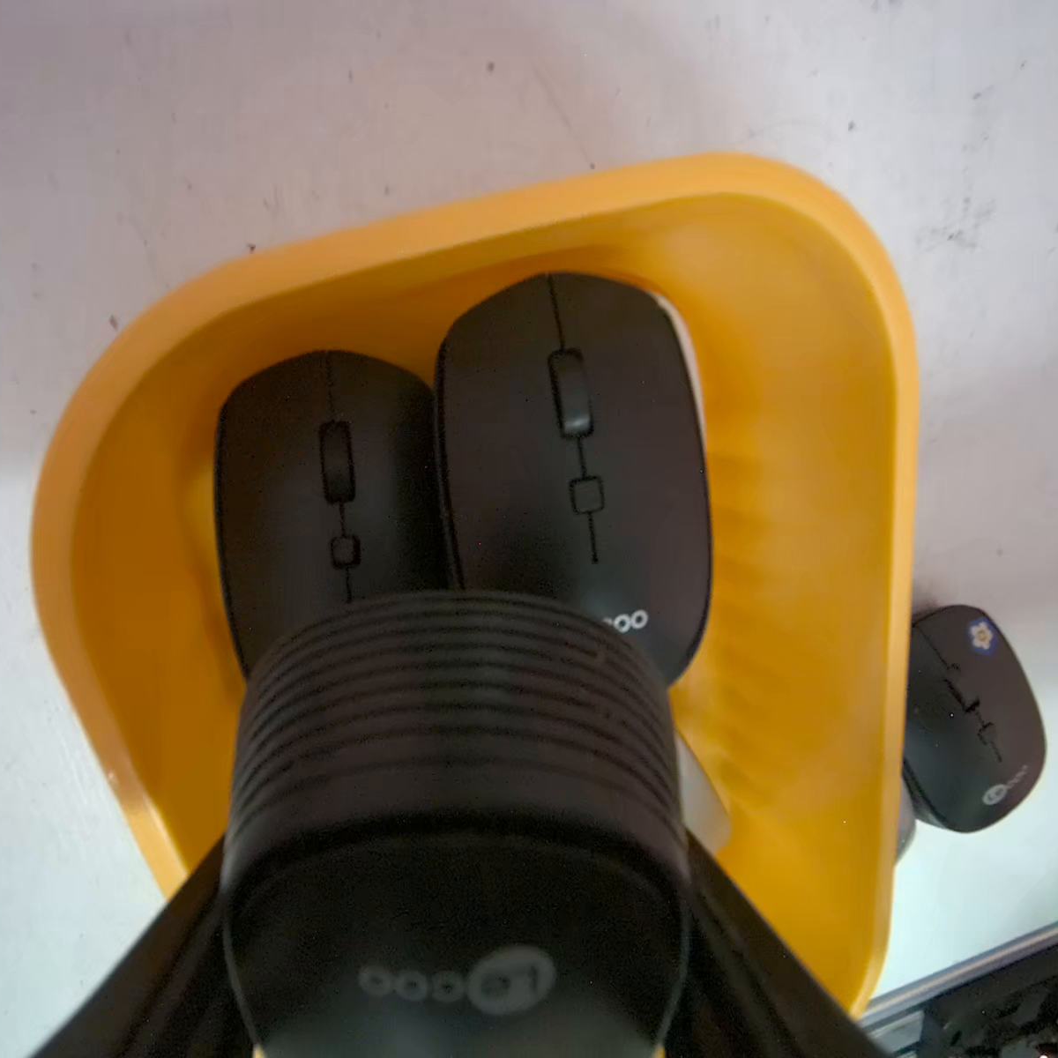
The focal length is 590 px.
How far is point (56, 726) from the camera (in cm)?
16.1
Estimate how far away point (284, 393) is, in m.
0.13
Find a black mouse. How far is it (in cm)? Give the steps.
Location: (568, 416)
Edges: (443, 493), (705, 469)
Span in pixels = √((705 - 443)² + (493 - 469)²) = 263 px
Actual span ≈ 5.4 cm
Distance = focal length · actual span / span in pixels = 590 · 5.4 / 263 = 12.1 cm
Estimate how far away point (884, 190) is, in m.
0.17
